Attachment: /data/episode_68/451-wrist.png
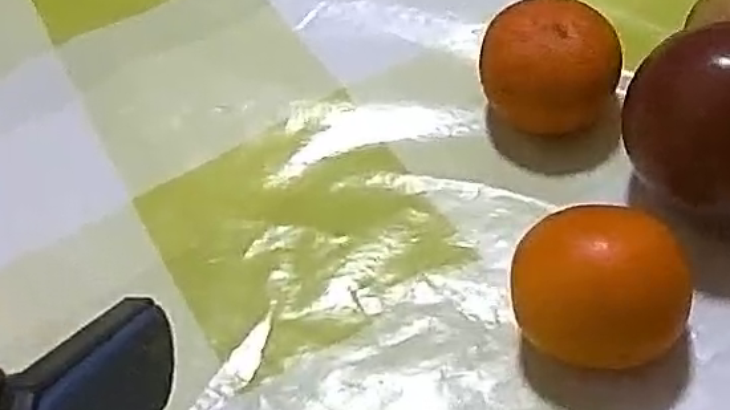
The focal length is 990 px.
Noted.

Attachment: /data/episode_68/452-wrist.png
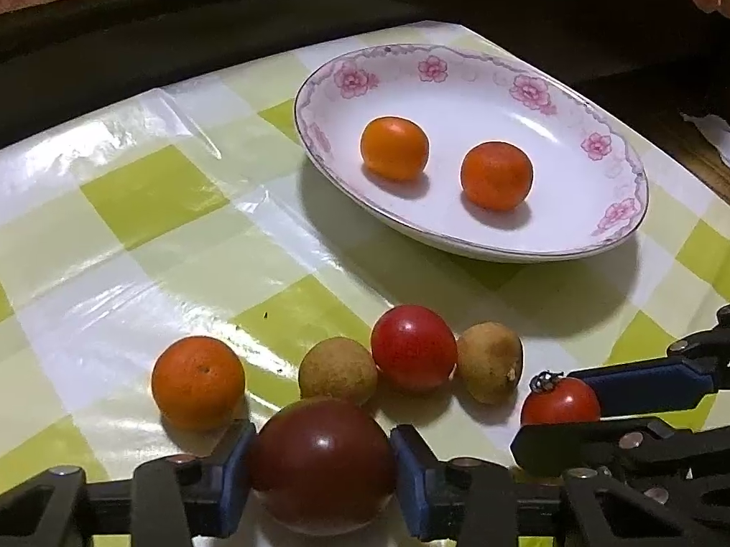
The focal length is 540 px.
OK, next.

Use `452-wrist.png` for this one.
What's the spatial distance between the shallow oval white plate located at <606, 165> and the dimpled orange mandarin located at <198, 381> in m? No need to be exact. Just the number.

0.24

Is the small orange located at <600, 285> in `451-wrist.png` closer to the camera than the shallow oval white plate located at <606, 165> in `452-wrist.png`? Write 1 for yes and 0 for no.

1

